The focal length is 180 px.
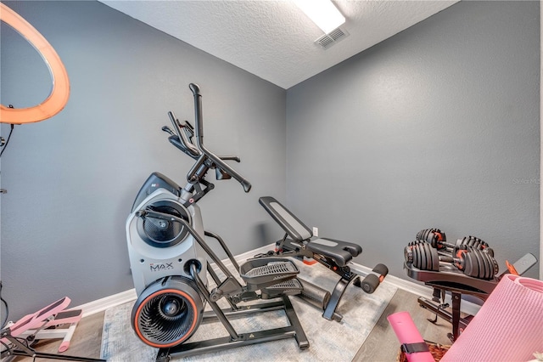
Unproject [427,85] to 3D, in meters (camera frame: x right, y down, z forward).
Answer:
(1.43, -0.87, 1.66)

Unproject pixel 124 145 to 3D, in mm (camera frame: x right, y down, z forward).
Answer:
(-1325, -317, 1631)

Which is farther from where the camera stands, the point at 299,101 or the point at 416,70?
the point at 299,101

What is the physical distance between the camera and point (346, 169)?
7.27 feet

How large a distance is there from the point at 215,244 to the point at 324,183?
62.3 inches

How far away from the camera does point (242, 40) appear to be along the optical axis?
190cm

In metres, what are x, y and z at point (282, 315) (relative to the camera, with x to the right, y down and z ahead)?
(0.08, 1.07, 1.44)

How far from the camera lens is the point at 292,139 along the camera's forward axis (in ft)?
9.26

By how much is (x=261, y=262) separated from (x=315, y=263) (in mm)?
1082

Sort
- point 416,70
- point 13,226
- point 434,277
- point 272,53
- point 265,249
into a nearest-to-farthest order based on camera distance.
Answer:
point 434,277 → point 13,226 → point 416,70 → point 272,53 → point 265,249

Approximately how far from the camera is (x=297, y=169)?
2.77 meters

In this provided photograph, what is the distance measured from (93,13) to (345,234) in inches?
126

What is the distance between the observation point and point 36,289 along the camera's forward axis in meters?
1.32

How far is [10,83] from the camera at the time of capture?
1.22 meters

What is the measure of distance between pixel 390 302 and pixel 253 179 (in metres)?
1.94

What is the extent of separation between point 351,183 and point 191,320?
77.9 inches

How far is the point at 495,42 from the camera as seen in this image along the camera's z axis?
1.37 metres

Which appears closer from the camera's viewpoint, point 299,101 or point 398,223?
point 398,223

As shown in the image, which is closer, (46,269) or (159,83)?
(46,269)

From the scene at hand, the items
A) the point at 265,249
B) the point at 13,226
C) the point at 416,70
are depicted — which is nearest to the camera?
the point at 13,226

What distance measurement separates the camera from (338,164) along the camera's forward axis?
2.29 m

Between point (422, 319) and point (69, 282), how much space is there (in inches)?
109

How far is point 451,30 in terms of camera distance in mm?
1537
